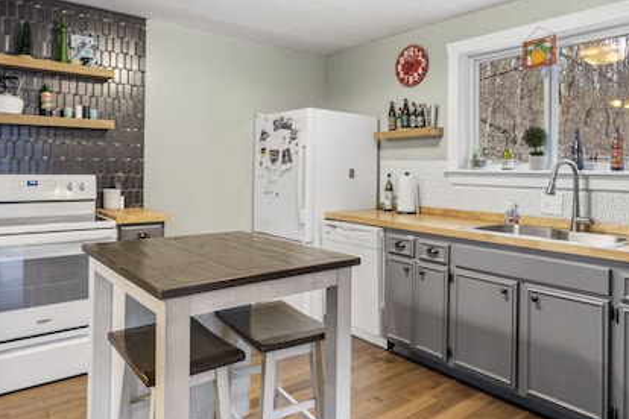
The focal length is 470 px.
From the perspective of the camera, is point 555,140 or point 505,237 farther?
point 555,140

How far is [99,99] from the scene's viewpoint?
3.47 m

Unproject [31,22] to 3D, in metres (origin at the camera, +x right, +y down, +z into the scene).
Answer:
(-1.88, -1.25, 3.17)

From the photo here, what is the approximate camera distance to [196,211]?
400 centimetres

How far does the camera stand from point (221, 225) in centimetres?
415

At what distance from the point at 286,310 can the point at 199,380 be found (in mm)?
521

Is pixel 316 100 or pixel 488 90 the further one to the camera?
pixel 316 100

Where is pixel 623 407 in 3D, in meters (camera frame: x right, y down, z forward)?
(1.36, 0.87, 2.09)

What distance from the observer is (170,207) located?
386 centimetres

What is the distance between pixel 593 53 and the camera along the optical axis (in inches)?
111

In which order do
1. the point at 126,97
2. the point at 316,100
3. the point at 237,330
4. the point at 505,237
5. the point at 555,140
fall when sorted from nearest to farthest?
the point at 237,330 < the point at 505,237 < the point at 555,140 < the point at 126,97 < the point at 316,100

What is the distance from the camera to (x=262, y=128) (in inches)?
163

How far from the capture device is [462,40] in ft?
11.0

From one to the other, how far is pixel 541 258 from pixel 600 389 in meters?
0.62

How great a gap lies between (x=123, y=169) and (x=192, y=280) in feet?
7.97

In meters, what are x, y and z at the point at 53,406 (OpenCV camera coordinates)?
(-1.35, 1.01, 2.60)

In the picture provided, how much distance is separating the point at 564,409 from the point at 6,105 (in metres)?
3.57

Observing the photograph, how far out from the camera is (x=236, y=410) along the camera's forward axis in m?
2.30

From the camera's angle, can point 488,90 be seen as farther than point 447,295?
Yes

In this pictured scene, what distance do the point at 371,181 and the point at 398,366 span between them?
158 centimetres

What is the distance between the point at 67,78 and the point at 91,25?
16.9 inches

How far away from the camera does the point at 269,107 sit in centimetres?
433

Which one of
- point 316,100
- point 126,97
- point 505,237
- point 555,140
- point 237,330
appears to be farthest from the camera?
point 316,100
